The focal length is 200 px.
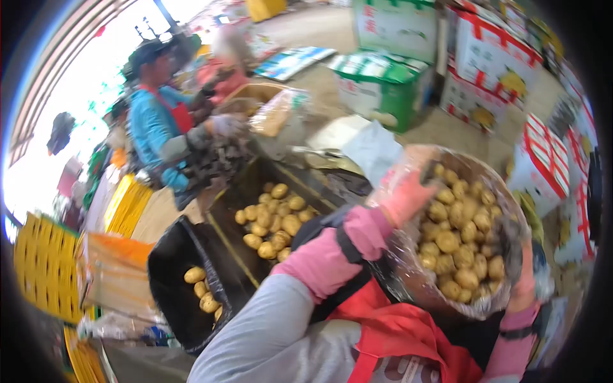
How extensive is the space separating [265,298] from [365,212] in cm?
20.4

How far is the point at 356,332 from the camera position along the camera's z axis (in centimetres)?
24.6

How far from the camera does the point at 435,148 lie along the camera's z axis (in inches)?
19.38

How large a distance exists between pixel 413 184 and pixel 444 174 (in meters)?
0.378

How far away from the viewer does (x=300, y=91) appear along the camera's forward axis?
868 mm

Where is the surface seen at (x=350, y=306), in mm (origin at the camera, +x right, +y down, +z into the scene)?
(97, 227, 351)

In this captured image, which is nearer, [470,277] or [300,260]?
[300,260]

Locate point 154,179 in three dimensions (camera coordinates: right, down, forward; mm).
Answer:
(-763, -90, 790)

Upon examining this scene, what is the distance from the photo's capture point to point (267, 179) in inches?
38.23

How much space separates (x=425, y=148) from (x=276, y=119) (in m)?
0.564

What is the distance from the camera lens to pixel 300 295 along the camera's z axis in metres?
0.274

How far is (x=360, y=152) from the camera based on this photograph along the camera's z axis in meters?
0.798

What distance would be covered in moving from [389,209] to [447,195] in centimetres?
33.5

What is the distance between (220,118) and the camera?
60.3 centimetres

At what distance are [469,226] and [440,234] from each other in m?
0.105

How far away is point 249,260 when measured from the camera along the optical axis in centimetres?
99.4

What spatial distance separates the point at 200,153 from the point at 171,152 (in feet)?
0.684

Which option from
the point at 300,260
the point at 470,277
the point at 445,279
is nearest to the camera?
the point at 300,260

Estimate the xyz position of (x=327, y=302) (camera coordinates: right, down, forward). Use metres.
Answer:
(0.052, 0.236, 0.389)

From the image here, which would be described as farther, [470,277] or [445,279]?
[445,279]

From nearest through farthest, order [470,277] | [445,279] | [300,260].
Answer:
[300,260]
[470,277]
[445,279]

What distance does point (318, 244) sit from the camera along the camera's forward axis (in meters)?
0.322
